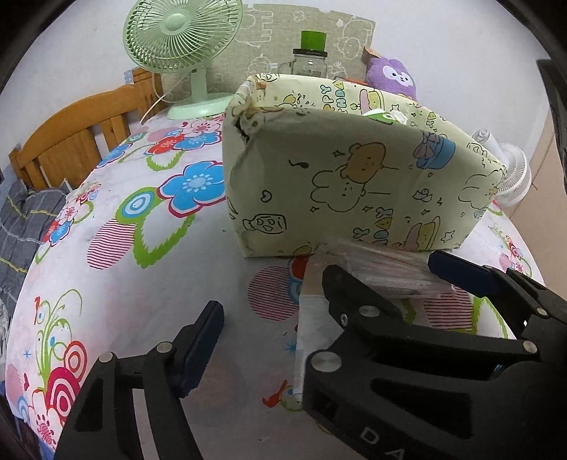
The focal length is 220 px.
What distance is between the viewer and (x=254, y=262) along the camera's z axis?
0.149 m

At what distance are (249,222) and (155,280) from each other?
0.083m

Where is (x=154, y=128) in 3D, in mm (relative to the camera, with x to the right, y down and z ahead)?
(-259, -234, 326)

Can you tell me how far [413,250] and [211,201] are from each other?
0.179 metres

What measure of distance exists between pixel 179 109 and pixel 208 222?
0.363 m

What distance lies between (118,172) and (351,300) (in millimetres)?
321

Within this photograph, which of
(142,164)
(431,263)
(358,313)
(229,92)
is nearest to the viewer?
(358,313)

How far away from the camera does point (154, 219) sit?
0.561ft

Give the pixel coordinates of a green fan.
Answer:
[180,42]

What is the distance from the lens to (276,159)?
0.084 meters

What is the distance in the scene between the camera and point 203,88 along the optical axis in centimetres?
35.9

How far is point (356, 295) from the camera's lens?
0.080 m

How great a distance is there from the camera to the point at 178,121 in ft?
1.124

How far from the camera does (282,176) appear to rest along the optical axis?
9.2 centimetres

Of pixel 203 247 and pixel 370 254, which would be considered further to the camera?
pixel 203 247

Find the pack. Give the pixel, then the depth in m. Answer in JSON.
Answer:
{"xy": [389, 272], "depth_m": 0.120}

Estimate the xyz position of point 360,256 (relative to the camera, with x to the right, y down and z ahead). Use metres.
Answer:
(0.045, 0.006, 0.127)

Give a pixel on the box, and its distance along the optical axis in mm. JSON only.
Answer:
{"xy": [354, 176], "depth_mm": 98}

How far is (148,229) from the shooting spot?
16.3 cm

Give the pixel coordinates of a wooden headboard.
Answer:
(71, 134)

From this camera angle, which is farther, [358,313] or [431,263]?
[431,263]
